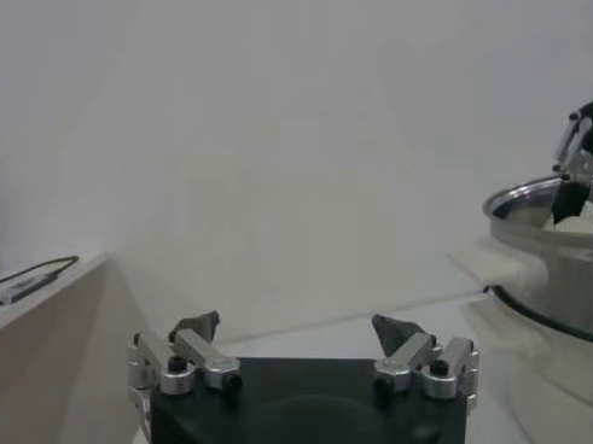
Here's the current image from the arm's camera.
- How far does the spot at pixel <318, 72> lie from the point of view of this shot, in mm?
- about 618mm
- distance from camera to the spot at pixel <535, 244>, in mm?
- about 295mm
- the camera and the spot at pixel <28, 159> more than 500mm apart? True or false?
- true
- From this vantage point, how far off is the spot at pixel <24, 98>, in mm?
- about 622mm
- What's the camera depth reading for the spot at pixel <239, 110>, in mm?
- about 627mm
